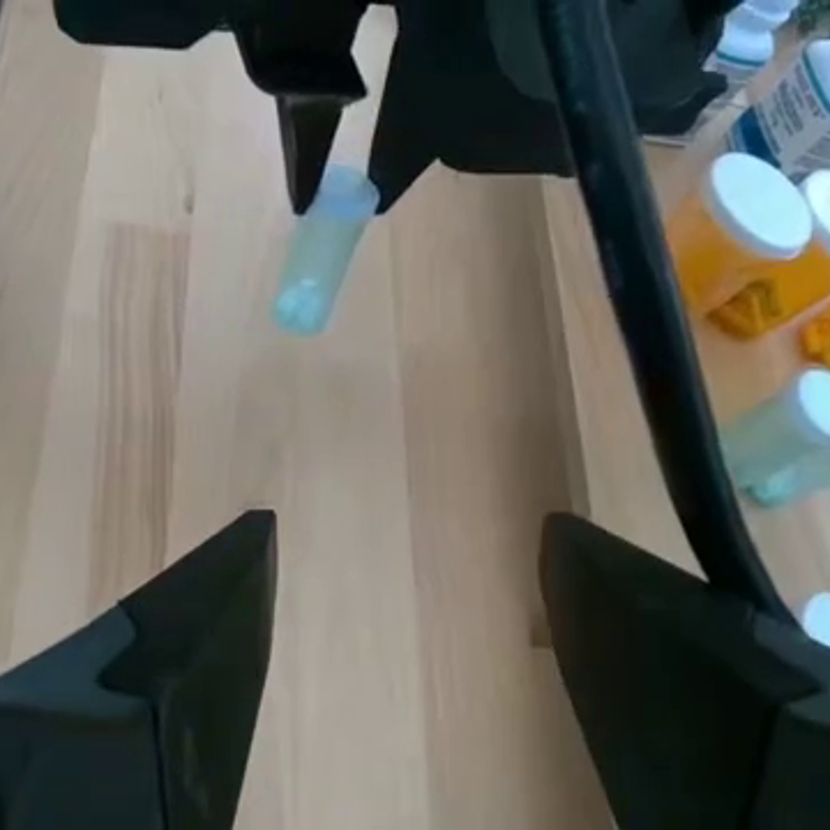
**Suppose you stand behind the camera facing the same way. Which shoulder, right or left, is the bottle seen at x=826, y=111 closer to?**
right

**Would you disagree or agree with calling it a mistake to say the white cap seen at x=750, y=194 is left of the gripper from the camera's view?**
agree

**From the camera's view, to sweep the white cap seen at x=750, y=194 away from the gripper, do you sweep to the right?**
yes

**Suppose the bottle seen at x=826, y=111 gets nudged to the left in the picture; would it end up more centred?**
yes

